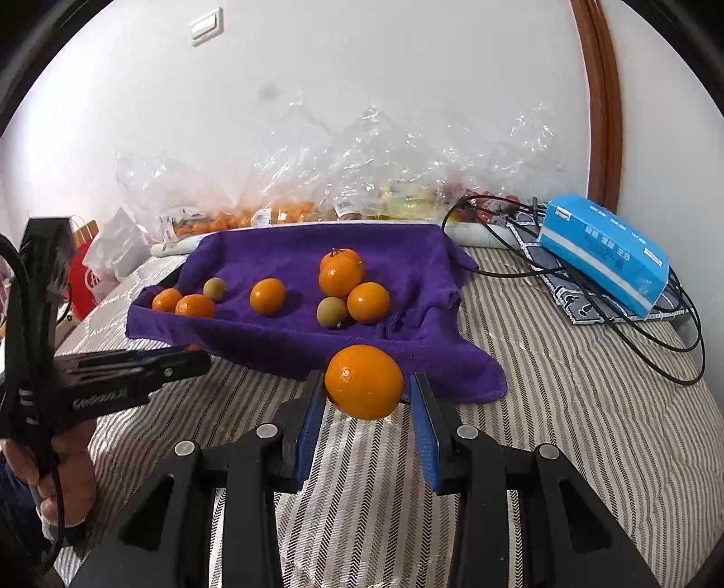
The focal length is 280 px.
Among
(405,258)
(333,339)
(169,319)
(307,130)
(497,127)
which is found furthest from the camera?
(307,130)

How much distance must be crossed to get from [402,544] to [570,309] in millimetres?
229

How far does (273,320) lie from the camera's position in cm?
24.7

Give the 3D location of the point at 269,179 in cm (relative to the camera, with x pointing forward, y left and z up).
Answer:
(44.9, 17.7, 23.3)

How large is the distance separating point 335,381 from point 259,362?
116 millimetres

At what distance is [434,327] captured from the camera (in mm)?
167

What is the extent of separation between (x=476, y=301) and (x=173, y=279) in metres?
0.359

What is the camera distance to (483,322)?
224 mm

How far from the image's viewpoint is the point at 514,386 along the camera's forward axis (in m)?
0.167

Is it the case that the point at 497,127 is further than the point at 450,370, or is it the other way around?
the point at 497,127

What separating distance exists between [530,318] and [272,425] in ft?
0.749

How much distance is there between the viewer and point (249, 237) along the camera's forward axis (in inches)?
14.86

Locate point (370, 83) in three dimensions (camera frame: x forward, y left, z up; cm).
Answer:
(37.4, -0.5, 39.3)

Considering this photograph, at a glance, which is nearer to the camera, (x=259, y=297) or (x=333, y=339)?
(x=333, y=339)

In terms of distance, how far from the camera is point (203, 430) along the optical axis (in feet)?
0.520

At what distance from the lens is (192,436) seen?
0.154 metres

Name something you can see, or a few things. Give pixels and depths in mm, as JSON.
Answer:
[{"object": "orange", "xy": [364, 381], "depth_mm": 105}]

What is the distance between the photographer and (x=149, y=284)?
1.225 ft
